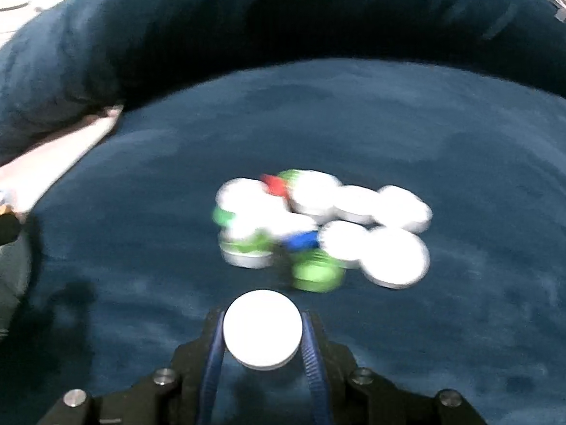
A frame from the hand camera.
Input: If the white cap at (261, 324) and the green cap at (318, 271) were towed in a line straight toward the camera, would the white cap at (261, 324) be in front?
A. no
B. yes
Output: B.
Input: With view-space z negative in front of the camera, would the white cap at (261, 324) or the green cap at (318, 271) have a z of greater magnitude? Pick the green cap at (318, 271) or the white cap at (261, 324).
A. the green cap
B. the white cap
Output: A.
